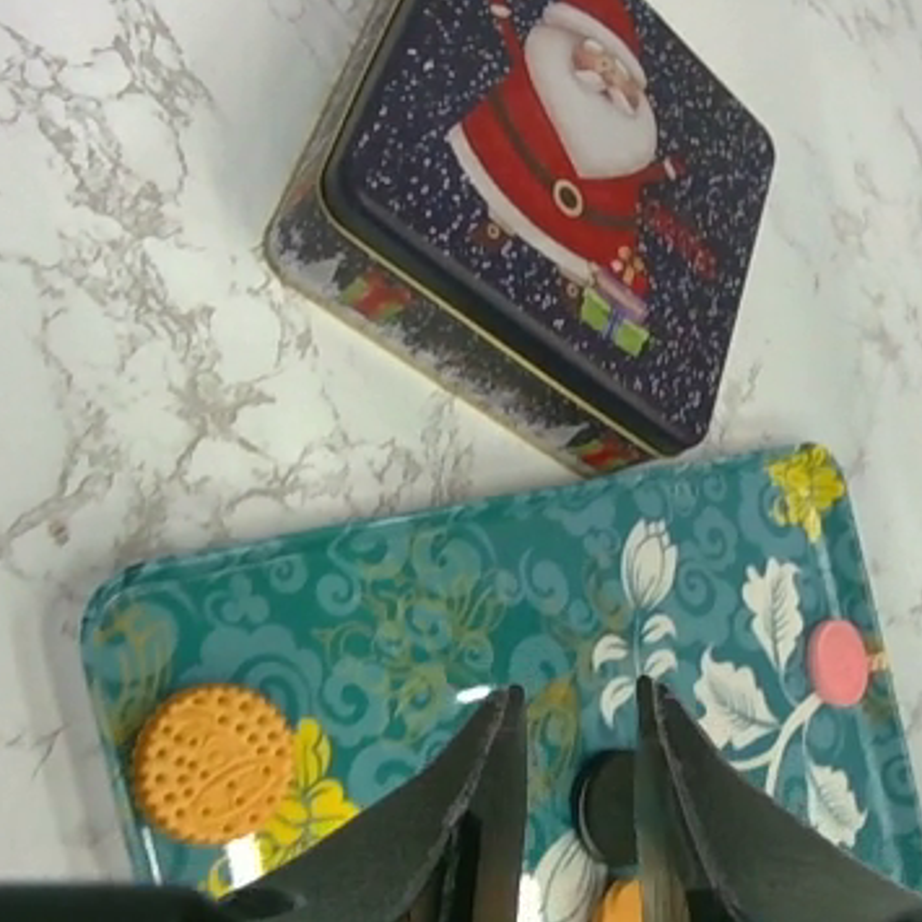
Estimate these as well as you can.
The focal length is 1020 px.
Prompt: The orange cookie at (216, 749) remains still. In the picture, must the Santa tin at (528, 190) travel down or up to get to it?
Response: Down

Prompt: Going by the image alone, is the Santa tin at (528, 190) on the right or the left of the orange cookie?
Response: Right

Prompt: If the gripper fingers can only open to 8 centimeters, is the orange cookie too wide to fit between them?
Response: No

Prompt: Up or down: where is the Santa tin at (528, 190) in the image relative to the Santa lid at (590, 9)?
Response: Down

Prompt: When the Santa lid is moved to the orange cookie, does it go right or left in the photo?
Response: Left

